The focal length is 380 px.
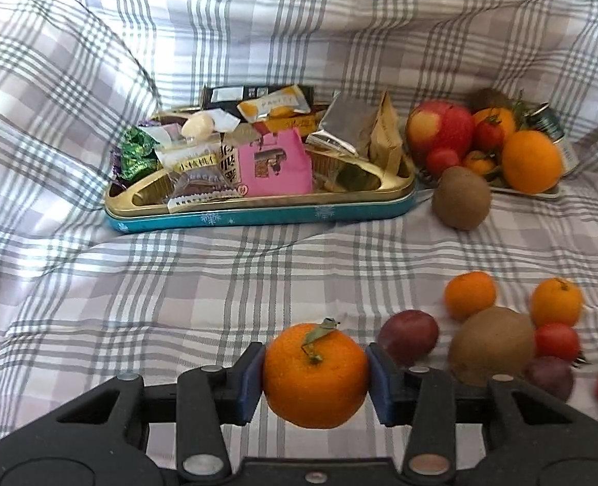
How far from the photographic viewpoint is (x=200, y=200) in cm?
32.2

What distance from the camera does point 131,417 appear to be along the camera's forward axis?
0.074 meters

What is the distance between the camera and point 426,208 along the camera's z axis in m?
0.350

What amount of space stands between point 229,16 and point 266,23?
41 mm

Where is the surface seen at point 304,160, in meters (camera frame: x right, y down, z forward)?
(0.005, -0.076, 0.346)

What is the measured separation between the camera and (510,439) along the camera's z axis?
60 mm

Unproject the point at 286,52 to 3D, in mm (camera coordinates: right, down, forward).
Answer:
(-19, -244, 449)

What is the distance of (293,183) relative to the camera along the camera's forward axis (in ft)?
1.111

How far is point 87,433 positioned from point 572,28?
21.97 inches

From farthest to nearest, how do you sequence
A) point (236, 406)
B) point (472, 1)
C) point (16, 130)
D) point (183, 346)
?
point (472, 1) → point (16, 130) → point (183, 346) → point (236, 406)

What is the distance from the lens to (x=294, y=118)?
15.63 inches

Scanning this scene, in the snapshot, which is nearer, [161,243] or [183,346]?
[183,346]

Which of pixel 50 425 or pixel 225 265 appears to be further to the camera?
pixel 225 265

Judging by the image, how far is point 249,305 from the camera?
0.279m

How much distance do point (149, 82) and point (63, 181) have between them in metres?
0.198

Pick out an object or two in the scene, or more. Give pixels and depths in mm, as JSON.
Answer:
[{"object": "kiwi", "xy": [492, 345], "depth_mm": 204}, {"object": "leaf", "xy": [316, 335], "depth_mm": 129}, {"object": "plum", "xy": [407, 337], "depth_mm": 228}, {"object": "checked cloth", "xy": [31, 132], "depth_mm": 294}]

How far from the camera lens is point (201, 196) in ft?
1.052

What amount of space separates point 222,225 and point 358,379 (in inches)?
9.43
